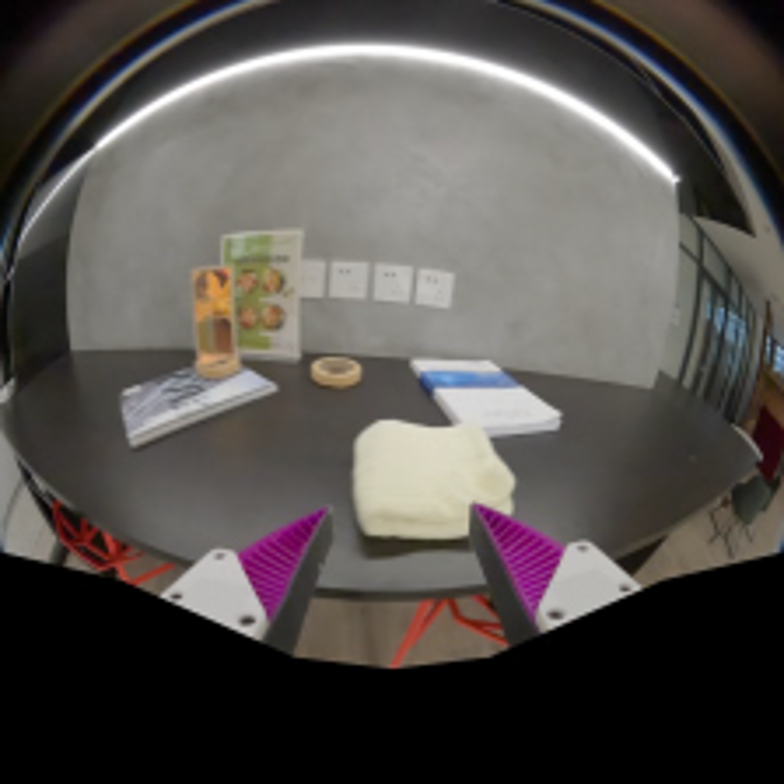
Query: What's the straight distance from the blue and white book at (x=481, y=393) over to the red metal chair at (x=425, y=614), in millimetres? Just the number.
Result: 591
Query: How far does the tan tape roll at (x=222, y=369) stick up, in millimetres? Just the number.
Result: 32
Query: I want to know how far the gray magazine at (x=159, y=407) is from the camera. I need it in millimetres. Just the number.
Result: 426
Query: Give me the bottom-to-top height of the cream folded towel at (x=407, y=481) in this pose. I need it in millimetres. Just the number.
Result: 43
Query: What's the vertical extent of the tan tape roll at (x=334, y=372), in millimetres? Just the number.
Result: 28
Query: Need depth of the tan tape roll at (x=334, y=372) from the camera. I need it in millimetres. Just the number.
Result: 638
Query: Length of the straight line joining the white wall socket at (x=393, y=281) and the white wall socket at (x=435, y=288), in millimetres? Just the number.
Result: 103
